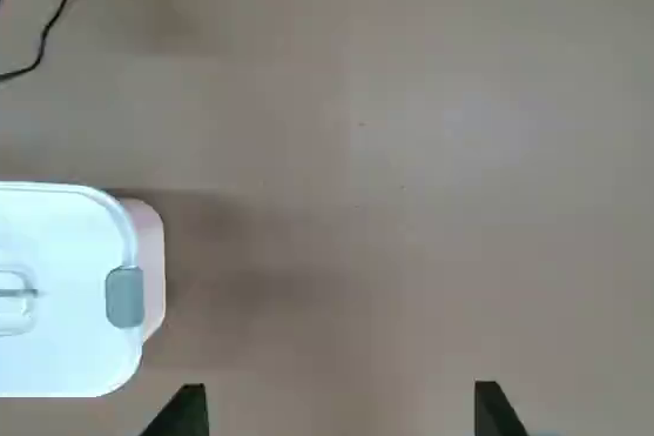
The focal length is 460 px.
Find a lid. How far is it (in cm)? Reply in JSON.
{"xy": [67, 275], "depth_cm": 49.0}
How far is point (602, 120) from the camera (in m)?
0.613
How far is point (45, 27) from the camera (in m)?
0.597
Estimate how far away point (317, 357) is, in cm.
64.6
